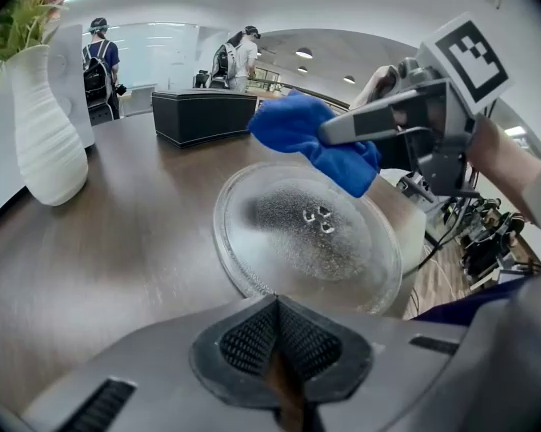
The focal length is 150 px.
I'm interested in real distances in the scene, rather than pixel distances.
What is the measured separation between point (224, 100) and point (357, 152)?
272 mm

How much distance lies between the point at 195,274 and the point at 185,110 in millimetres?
260

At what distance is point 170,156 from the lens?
228 millimetres

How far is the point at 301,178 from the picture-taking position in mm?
249

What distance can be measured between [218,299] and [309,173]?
0.242m

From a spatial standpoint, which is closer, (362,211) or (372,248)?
(372,248)

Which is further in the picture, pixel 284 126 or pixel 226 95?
pixel 226 95

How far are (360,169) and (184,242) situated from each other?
190mm

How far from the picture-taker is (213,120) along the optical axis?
10.52 inches

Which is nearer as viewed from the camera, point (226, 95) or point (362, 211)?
point (362, 211)

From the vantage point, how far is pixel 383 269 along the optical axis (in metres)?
0.154

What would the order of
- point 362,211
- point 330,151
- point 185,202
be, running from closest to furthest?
point 330,151 → point 185,202 → point 362,211

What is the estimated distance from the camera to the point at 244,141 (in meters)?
0.328

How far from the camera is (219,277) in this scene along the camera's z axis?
0.389 feet

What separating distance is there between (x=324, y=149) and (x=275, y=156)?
6.90 inches

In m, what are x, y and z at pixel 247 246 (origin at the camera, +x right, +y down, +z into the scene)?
(-0.022, 0.029, 0.141)

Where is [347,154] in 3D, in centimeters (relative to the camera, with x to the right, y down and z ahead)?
(7.9, -6.4, 14.0)

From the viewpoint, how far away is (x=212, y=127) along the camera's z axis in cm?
27.7

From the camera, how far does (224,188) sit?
188mm

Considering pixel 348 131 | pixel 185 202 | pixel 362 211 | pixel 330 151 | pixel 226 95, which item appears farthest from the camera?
pixel 226 95

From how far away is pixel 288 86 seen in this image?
8.021 feet

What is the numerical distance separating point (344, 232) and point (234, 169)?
0.189m

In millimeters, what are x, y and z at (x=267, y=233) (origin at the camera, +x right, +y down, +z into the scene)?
(-3, 18, 157)
